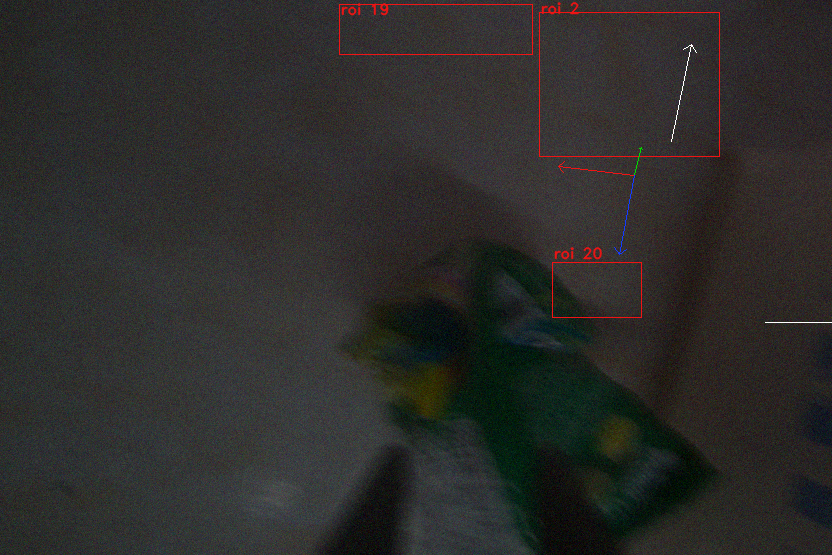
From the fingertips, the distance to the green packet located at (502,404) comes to 1 inch.
